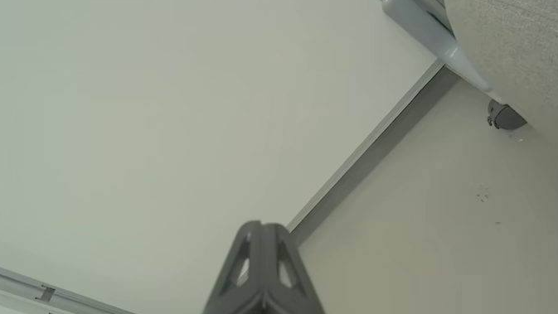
[INFO] the surface at (111, 299) minus the surface at (368, 39) depth: 25.3 cm.
[INFO] the surface at (490, 257) z distance from camera: 58.8 cm.
[INFO] the surface at (168, 246) z-depth: 94.4 cm.
[INFO] the surface at (157, 213) range from camera: 89.3 cm.
